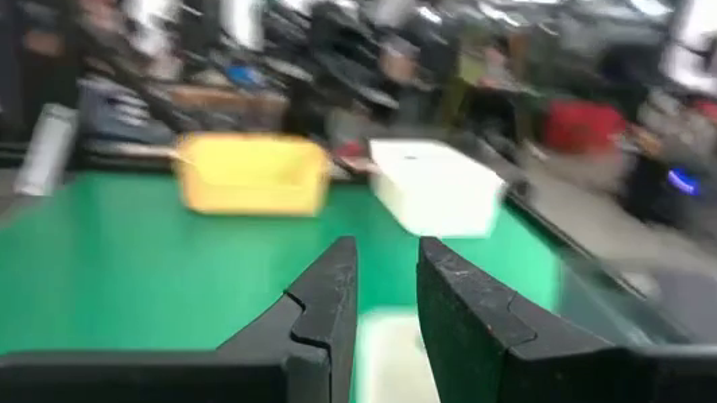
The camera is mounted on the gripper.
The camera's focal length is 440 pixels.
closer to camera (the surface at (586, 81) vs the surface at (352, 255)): the surface at (352, 255)
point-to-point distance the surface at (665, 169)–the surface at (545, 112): 1.95 metres
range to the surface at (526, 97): 4.76 metres
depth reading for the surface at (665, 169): 3.08 metres
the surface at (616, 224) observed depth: 3.10 metres
